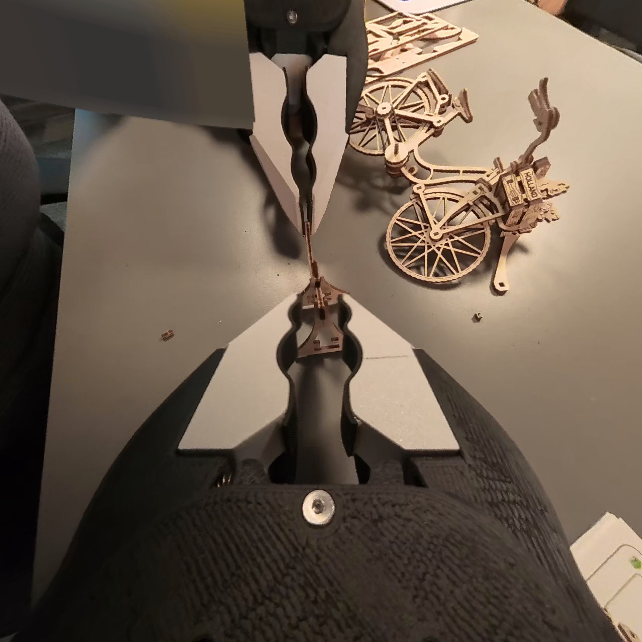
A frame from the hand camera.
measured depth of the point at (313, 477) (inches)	5.3
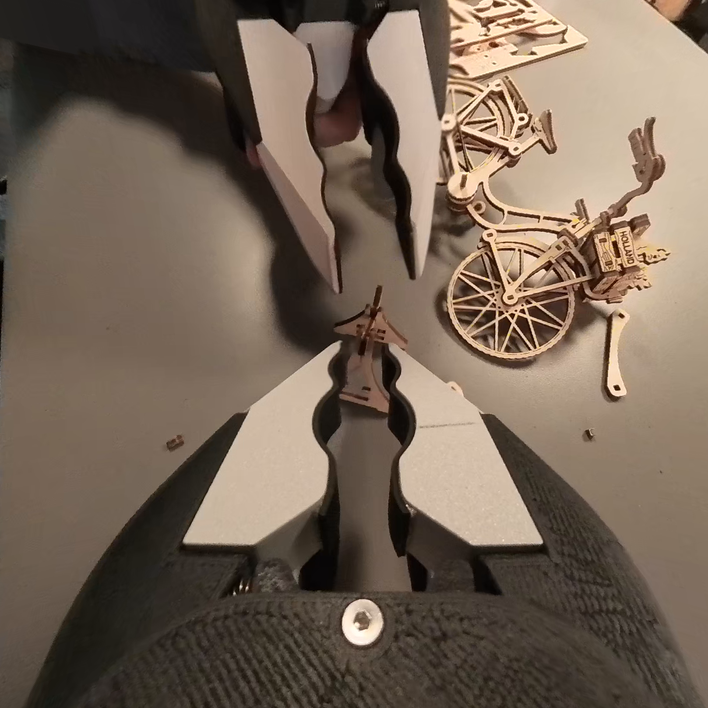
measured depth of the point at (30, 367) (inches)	6.8
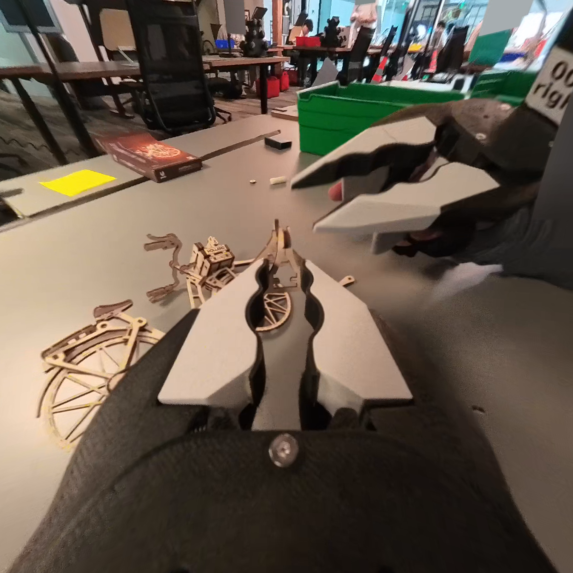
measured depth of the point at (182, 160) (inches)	16.4
